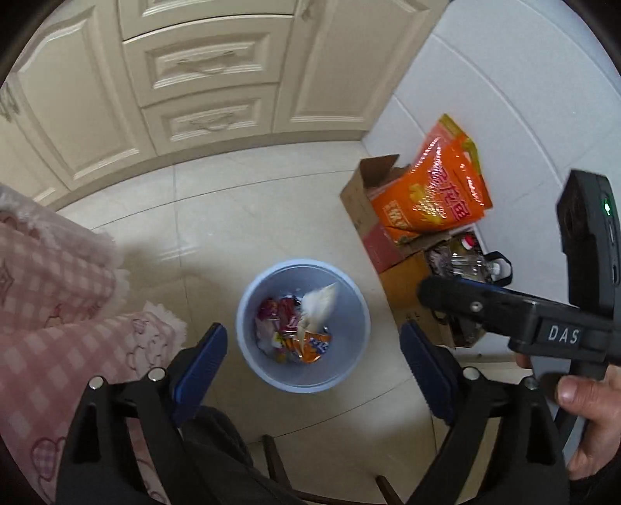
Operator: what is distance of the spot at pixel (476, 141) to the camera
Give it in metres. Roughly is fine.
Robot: Around 0.47 m
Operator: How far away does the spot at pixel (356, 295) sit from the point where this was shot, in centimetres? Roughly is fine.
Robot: Around 46 cm
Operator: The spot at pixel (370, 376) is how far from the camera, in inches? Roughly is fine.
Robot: Around 26 in
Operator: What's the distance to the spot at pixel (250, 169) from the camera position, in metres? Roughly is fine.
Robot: Around 0.78 m
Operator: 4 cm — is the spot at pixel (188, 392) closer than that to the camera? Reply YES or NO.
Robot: NO
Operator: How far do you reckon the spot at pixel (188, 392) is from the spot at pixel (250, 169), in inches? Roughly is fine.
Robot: Around 32 in
